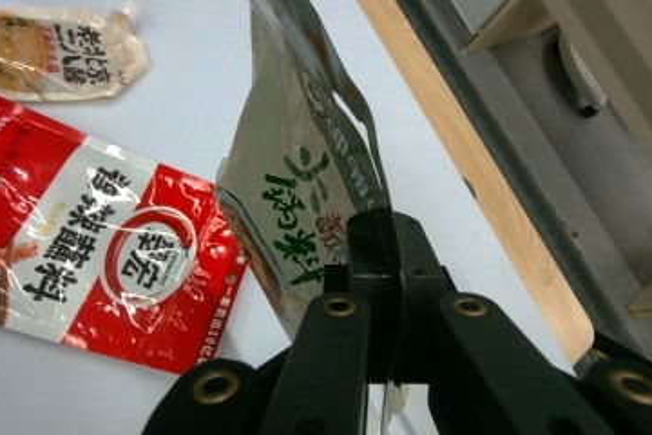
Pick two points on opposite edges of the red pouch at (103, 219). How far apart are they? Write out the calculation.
Physical span ≈ 15.4 cm
Edges: (63, 340), (126, 151)
Span in pixels = √((126 - 63)² + (340 - 151)²) = 199 px
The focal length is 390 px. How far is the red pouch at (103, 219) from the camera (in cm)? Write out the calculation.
Distance = focal length × physical span / span in pixels = 390 × 15.4 / 199 = 30.2 cm
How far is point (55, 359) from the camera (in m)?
0.270
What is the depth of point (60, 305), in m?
0.278
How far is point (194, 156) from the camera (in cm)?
35.7
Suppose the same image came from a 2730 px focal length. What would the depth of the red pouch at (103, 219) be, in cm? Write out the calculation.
Distance = focal length × physical span / span in pixels = 2730 × 15.4 / 199 = 211.3 cm
